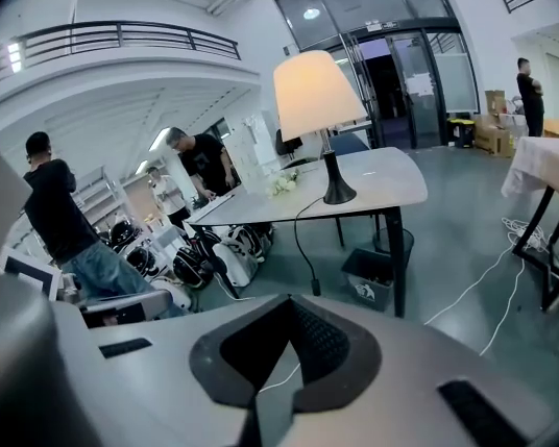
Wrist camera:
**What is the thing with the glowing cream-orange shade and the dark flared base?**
It is a table lamp.

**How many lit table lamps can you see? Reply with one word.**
One

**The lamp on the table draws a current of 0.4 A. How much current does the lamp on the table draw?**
The lamp draws 0.4 A.

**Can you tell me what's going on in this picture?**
Several people are standing around a large, bright indoor space with a mezzanine railing, tables, boxes and other equipment, seen past a gripper in the foreground.

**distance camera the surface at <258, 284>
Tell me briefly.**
Estimated at 1.27 m.

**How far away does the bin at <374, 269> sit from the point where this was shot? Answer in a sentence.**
It's about 0.77 m away.

